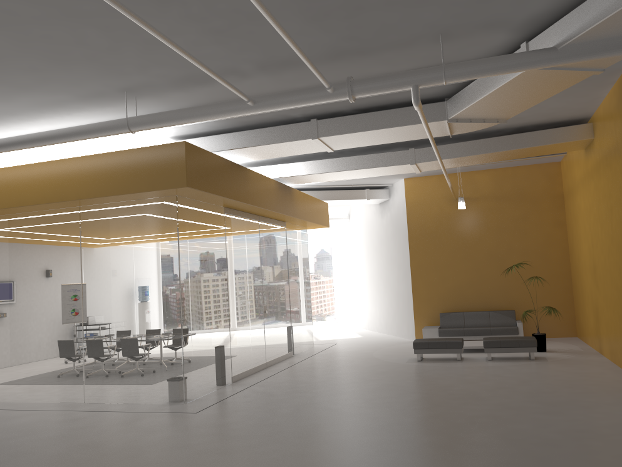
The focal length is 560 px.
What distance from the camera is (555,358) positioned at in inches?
433

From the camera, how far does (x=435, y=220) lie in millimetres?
15247

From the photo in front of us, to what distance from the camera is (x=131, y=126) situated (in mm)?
7516

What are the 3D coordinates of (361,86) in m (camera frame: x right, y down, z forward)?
(0.60, -1.74, 6.58)

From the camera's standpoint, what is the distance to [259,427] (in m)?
6.95

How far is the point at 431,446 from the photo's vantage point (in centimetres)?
582

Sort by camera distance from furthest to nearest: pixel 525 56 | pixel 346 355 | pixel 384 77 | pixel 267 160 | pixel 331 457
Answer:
pixel 346 355, pixel 267 160, pixel 384 77, pixel 525 56, pixel 331 457

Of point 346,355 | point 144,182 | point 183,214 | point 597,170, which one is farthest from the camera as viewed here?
point 346,355

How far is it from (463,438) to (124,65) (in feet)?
19.0

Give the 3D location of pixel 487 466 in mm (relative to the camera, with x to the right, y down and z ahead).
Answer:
(1626, 2145, 5111)

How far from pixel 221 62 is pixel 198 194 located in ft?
8.90

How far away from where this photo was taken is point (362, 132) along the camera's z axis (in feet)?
29.2

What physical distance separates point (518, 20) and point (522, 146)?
15.8 feet

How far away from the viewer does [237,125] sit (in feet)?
31.1

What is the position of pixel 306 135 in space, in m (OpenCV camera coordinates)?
(-0.07, -1.61, 9.12)

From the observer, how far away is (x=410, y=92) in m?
8.28

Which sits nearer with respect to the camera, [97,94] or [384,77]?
[384,77]

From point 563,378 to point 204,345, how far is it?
5902mm

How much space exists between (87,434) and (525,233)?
455 inches

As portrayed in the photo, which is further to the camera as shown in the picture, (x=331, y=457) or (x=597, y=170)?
(x=597, y=170)

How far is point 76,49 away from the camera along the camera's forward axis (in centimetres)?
618

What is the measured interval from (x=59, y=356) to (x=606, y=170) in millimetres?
9768

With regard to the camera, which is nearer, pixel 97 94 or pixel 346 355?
pixel 97 94
